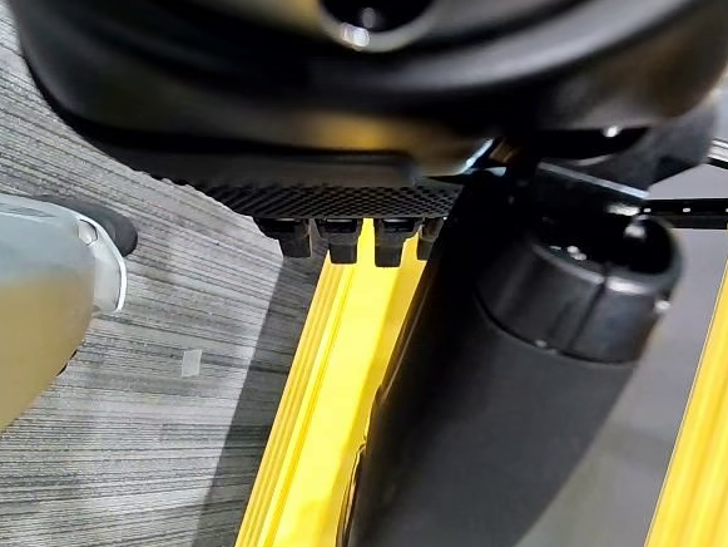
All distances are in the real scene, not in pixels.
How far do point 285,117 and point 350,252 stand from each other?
0.423 feet

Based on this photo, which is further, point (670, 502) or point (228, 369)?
point (228, 369)

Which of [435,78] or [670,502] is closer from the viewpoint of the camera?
[435,78]

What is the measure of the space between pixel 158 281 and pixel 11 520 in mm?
338

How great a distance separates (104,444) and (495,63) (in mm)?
642

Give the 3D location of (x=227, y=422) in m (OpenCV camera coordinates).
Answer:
(-0.221, 0.242, 0.604)

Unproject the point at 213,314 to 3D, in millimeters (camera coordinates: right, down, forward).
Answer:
(-229, 64, 576)

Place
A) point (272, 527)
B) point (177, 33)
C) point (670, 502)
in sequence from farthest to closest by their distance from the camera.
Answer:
point (272, 527) > point (670, 502) > point (177, 33)

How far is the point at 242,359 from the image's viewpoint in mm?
610

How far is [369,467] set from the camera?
0.071m

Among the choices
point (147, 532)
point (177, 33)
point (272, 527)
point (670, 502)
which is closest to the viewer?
point (177, 33)

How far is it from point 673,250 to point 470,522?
60 millimetres

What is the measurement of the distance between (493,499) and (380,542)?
2.4 centimetres

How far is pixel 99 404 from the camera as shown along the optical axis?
0.498 metres

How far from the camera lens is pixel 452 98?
4.7cm

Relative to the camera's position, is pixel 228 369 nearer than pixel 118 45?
No

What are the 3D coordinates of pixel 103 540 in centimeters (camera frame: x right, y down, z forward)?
(-36.6, 37.4, 51.4)

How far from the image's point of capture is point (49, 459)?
47.0 cm

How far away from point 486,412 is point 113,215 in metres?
0.554

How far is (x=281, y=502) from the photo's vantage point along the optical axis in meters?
0.450

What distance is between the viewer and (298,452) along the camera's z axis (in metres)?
0.455

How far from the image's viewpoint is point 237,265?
0.590m

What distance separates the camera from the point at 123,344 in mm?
508
